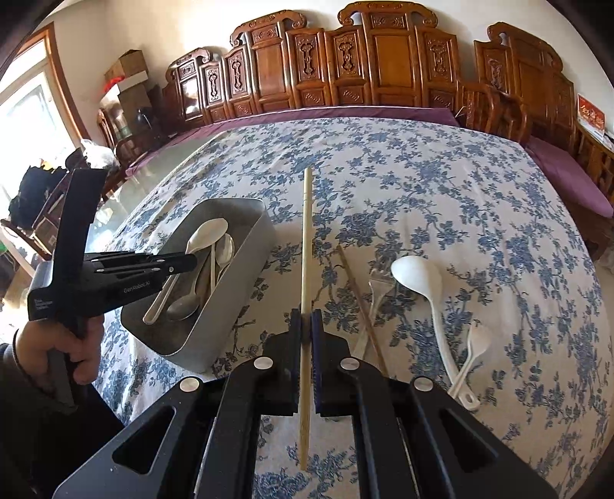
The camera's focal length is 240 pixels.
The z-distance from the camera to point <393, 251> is 0.259 m.
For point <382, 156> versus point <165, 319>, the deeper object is point <382, 156>.
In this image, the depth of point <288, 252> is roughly 0.288 m.
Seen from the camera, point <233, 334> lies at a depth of 0.230 m.
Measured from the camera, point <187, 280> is 0.289 m away.
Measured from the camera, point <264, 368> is 0.076 m away.
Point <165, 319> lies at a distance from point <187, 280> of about 0.061 m.
